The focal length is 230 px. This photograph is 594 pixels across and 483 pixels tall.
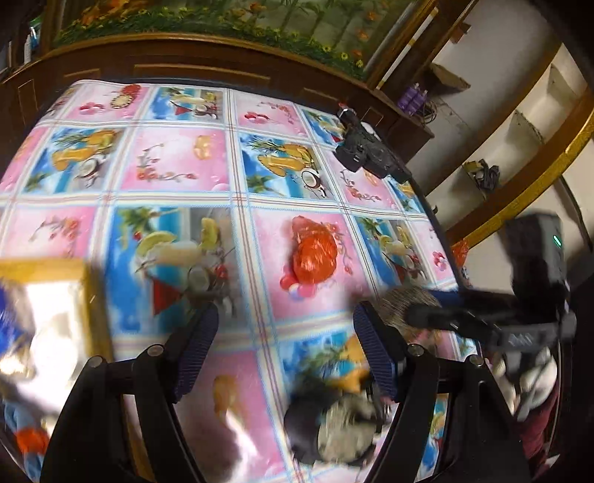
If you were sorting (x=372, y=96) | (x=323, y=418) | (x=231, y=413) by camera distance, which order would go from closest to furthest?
(x=323, y=418)
(x=231, y=413)
(x=372, y=96)

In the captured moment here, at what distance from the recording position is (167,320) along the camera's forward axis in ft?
0.506

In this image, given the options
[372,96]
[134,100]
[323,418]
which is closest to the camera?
[323,418]

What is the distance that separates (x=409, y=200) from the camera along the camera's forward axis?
0.431 metres

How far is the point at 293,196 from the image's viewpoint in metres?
0.286

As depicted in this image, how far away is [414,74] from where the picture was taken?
99.3 cm

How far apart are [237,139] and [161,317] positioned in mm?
253

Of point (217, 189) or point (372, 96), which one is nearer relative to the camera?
point (217, 189)

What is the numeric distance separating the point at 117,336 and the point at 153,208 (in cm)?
12.7

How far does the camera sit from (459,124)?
3.654ft

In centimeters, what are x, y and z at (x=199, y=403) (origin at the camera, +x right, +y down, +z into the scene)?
(-7.3, 12.5, 13.1)

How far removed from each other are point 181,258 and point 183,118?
0.228 metres

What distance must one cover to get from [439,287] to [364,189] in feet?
0.699

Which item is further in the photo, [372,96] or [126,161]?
[372,96]

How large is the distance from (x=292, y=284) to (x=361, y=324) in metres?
0.127

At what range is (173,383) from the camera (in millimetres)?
56

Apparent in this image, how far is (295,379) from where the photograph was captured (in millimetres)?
174

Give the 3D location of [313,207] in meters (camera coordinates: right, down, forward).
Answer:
(0.021, -0.043, 0.291)

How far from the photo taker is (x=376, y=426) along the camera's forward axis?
4.92 inches

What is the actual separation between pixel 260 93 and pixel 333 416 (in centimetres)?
52.9

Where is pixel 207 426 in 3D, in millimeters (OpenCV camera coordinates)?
(-67, 143, 123)

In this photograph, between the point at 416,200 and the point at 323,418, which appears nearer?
the point at 323,418

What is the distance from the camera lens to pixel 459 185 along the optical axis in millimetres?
1096
